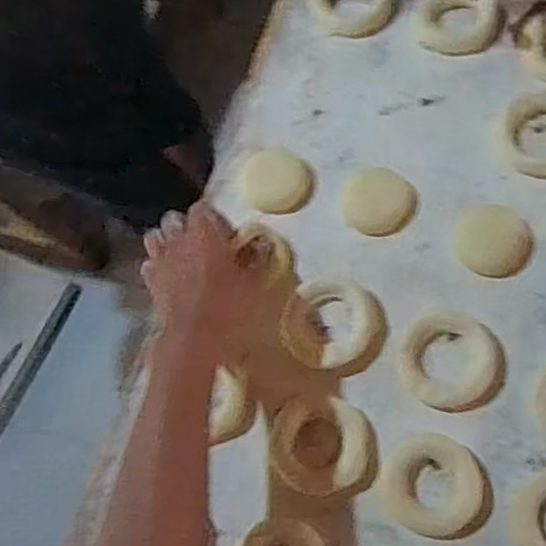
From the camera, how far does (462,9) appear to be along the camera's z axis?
61.6cm

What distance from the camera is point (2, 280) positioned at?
1.725 m

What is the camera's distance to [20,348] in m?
1.715

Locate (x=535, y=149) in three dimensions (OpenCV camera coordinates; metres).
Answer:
(0.229, -0.107, 0.554)

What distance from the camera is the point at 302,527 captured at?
19.72 inches

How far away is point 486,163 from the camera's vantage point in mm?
563

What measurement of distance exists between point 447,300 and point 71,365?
1.363 meters

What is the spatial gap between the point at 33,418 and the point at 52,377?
0.354 feet

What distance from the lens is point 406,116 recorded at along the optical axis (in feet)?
1.979

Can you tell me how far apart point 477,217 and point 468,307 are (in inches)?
3.11

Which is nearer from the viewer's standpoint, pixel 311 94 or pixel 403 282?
pixel 403 282

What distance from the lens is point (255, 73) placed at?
682 mm

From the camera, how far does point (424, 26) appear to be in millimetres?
629

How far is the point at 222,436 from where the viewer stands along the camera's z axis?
531 millimetres

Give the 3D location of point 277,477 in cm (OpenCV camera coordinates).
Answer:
(0.6, 16.0, 51.4)

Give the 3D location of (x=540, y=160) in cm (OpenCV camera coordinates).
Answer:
(23.2, -9.7, 55.0)

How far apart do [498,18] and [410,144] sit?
15.4 centimetres

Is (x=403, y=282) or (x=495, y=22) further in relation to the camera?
(x=495, y=22)

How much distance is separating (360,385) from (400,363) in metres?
0.040

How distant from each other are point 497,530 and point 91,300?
1.401 m
